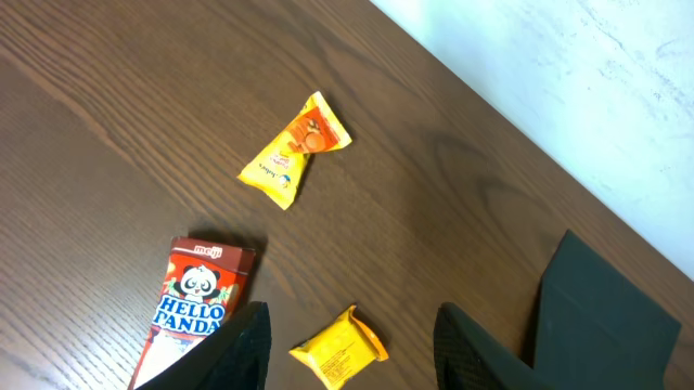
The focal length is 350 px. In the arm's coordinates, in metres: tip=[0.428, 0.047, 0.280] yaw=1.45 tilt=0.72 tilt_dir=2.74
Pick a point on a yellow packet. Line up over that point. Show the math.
Yellow packet: pixel (315, 134)
Where the gripper would land: (283, 289)
Error right in the picture ≈ 0.023 m
Error up in the picture ≈ 0.160 m
Picture right, in the arm's axes = (cos(yaw), sin(yaw)) = (cos(1.45), sin(1.45)) = (0.121, 0.993)
Picture up, in the arm's axes = (-sin(yaw), cos(yaw)) = (-0.993, 0.121)
Move = error right · picture right + error up · picture up = 0.023 · (0.121, 0.993) + 0.160 · (-0.993, 0.121) = (-0.156, 0.042) m
Goal = tip + move = (0.428, 0.047) + (-0.156, 0.042) = (0.272, 0.089) m
Distance to move = √((-0.156)² + 0.042²) = 0.162 m
Lined up before moving (within 0.02 m)? 0.162 ≥ 0.02, so no
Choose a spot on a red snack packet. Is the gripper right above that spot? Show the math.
Red snack packet: pixel (208, 270)
Where the gripper would land: (283, 289)
Error right in the picture ≈ -0.070 m
Error up in the picture ≈ 0.017 m
Picture right, in the arm's axes = (cos(yaw), sin(yaw)) = (cos(1.45), sin(1.45)) = (0.121, 0.993)
Picture up, in the arm's axes = (-sin(yaw), cos(yaw)) = (-0.993, 0.121)
Move = error right · picture right + error up · picture up = -0.070 · (0.121, 0.993) + 0.017 · (-0.993, 0.121) = (-0.025, -0.067) m
Goal = tip + move = (0.428, 0.047) + (-0.025, -0.067) = (0.403, -0.020) m
Distance to move = √((-0.025)² + (-0.067)²) = 0.072 m
Lined up (within 0.02 m)? 0.072 ≥ 0.02, so no
